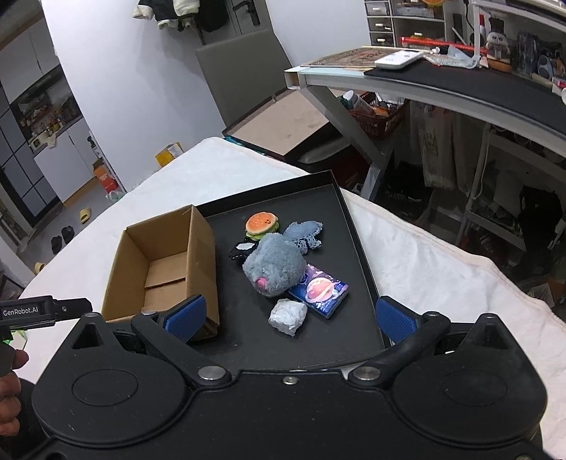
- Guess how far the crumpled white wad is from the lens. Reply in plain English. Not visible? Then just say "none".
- Approximately 320 millimetres.
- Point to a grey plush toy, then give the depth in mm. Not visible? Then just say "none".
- (274, 269), 322 millimetres
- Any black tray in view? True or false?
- true
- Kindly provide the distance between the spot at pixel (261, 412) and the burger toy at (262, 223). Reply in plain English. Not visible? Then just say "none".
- I'd say 398 millimetres.
